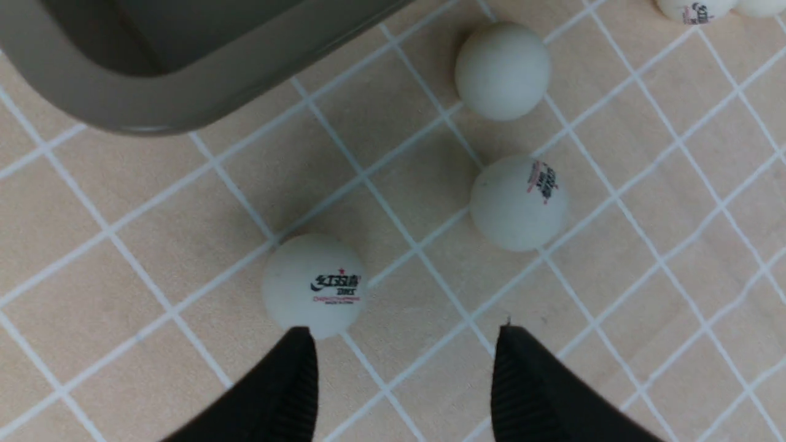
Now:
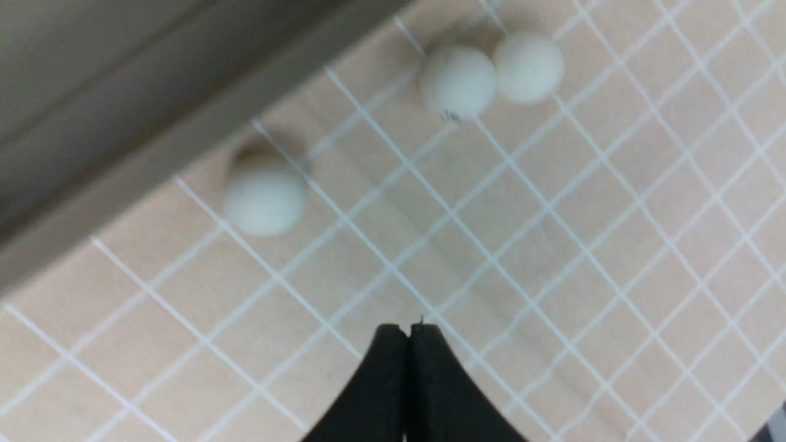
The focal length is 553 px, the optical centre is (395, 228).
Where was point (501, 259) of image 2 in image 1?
[730, 206]
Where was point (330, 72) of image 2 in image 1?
out of view
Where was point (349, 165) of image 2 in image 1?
[572, 72]
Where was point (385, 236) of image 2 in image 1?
[607, 158]
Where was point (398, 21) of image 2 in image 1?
out of view
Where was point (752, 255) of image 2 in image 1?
out of view
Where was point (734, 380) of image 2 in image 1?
out of view
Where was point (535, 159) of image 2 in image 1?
[765, 99]
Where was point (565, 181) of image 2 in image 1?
out of view
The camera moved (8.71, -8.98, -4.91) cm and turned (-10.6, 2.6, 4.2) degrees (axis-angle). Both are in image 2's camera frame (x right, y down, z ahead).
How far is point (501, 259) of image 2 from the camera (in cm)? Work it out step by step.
In image 1: (730, 206)
Lens distortion: small
With the camera's turn undone = (730, 206) rotated by (10.6, -2.6, -4.2) degrees = (699, 80)
Disparity in x = 699 - 501 = 198 px
Pixels from centre = 699 - 395 = 304 px
Depth = (focal length * move right - pixels from centre * move ahead) / disparity = (553 * 8.71 - 304 * (-4.91)) / 198 = (4816.63 - (-1492.64)) / 198 = 6309.27 / 198 = 31.9 cm
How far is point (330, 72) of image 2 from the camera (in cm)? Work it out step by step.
In image 1: out of view, so can't triangulate
Depth by eye ≈ 28.4 cm
